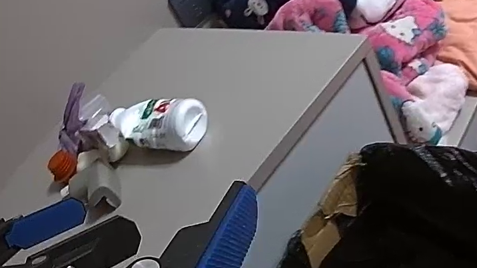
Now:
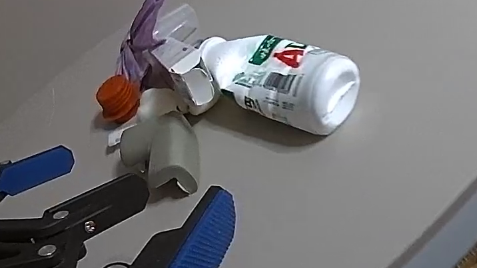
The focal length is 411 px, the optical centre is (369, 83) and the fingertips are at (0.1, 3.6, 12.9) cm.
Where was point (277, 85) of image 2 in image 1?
[155, 125]
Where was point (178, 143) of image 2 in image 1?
[104, 176]
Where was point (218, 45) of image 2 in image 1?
[121, 112]
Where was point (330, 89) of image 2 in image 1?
[184, 118]
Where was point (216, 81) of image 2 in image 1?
[121, 134]
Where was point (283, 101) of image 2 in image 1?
[159, 133]
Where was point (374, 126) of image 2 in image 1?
[221, 138]
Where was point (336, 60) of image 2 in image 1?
[185, 101]
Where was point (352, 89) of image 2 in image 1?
[202, 118]
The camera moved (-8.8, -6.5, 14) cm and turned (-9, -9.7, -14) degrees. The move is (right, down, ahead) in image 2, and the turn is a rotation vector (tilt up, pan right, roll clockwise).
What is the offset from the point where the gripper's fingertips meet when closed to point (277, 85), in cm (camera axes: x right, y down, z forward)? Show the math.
Same point in image 1: (155, 125)
Lens distortion: large, but it mostly cancels out here
Without the rotation = (155, 125) rotated by (9, 9.7, 14) degrees = (240, 19)
Shift in y = 19 - 85 = -66 px
Pixels from centre = 19 - 83 = -64 px
Depth = (focal length · move down - pixels from centre · move ahead) / shift = (411 · (-6.5) - (-64) · 14) / (-66) = (-2671.5 - (-896)) / (-66) = -1775.5 / (-66) = 26.9 cm
Right of the camera = (x - centre x) · depth / focal length = (277 - 369) · 26.9 / 411 = -6.0 cm
Down from the camera = (y - centre y) · depth / focal length = (85 - 83) · 26.9 / 411 = 0.1 cm
From the fingertips = (right, down, depth) - fingertips = (-6.0, 0.1, 26.9) - (0.1, 3.6, 12.9) = (-6.1, -3.5, 14.0) cm
Between the fingers? no
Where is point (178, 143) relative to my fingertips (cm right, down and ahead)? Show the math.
Same point in image 1: (104, 176)
Lens distortion: large, but it mostly cancels out here
Without the rotation = (104, 176) rotated by (9, 9.7, 14) degrees = (190, 53)
Shift in y = 53 - 143 = -90 px
Pixels from centre = 53 - 83 = -30 px
Depth = (focal length · move down - pixels from centre · move ahead) / shift = (411 · (-6.5) - (-30) · 14) / (-90) = (-2671.5 - (-420)) / (-90) = -2251.5 / (-90) = 25.0 cm
Right of the camera ≈ -12.7 cm
Down from the camera ≈ 4.0 cm
From the fingertips = (right, down, depth) - fingertips = (-12.7, 4.0, 25.0) - (0.1, 3.6, 12.9) = (-12.8, 0.4, 12.1) cm
Between the fingers? no
